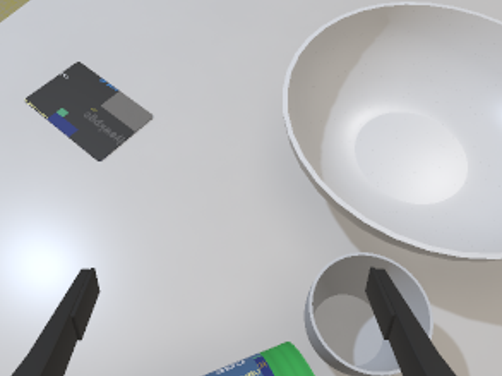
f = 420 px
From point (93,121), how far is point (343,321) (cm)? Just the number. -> 22.0
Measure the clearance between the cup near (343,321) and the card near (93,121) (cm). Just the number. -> 16.7
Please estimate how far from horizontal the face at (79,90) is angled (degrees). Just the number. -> 0
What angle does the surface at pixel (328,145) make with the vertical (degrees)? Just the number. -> 61
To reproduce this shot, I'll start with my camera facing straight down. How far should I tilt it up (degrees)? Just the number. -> 31
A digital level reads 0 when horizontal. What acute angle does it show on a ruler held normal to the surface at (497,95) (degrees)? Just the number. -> 47
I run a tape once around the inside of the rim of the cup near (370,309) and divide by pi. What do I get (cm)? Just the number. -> 5.5
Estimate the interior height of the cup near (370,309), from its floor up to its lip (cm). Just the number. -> 4.2
